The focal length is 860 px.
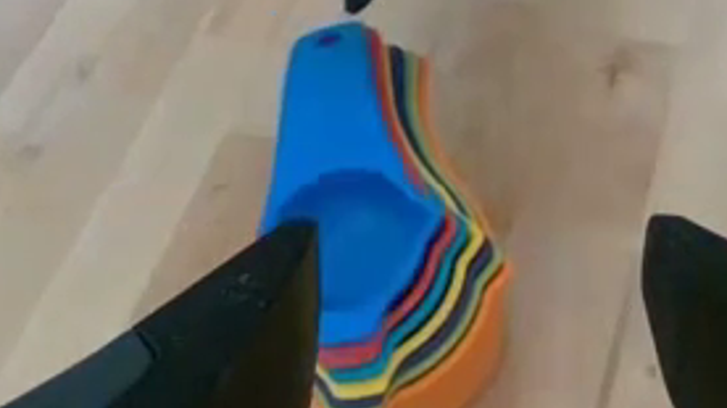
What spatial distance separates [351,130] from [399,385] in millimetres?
82

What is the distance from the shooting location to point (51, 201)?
1.331 ft

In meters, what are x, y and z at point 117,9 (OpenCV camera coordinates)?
(-0.133, -0.106, 0.460)

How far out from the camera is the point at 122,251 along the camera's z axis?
1.246 ft

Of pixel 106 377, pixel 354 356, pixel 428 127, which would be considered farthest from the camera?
pixel 428 127

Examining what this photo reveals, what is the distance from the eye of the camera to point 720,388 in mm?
87

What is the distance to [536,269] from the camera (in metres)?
0.320

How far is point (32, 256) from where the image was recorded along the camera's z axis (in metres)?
0.393

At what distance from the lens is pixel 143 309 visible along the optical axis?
1.189 feet

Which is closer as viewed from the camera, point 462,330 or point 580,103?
point 462,330

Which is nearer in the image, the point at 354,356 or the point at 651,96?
the point at 354,356

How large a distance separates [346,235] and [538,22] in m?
0.165

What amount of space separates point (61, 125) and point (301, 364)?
367mm

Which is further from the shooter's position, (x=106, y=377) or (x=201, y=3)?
(x=201, y=3)

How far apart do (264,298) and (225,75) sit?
345 millimetres

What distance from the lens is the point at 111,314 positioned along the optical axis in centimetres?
36.5

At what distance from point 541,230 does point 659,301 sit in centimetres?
22.8

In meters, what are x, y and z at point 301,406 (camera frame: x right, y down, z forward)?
(-0.007, 0.022, 0.097)

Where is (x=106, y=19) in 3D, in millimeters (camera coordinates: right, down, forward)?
(-138, -100, 459)

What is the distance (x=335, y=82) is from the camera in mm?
291

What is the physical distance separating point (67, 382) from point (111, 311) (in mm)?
310

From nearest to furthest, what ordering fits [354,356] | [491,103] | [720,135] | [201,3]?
[354,356] → [720,135] → [491,103] → [201,3]

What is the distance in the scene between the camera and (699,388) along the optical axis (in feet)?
0.300
